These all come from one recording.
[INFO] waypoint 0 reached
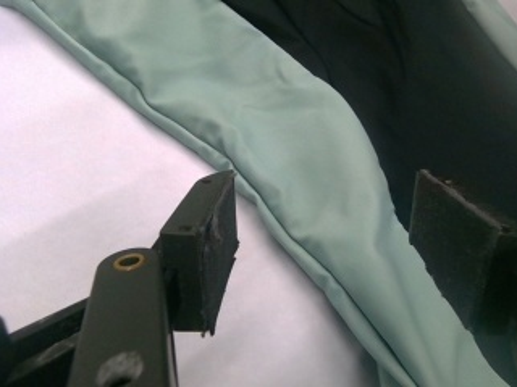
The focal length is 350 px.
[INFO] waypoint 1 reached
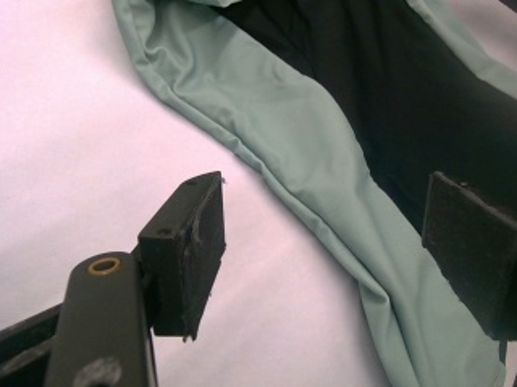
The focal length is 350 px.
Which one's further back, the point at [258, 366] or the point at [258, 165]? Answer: point at [258, 165]
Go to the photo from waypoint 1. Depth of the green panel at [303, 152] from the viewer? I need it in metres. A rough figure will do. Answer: 0.20
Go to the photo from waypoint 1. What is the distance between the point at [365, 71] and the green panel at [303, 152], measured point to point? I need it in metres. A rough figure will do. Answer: 0.11
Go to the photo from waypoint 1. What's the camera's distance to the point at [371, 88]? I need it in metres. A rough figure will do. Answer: 0.26
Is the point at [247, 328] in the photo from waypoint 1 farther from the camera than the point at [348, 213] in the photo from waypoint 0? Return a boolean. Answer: True
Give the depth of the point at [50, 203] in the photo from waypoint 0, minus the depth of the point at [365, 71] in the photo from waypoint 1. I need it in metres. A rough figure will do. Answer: -0.12
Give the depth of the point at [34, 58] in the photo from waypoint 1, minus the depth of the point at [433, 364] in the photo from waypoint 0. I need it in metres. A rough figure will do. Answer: 0.08
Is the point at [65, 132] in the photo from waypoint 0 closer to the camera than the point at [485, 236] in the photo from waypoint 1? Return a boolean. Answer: False
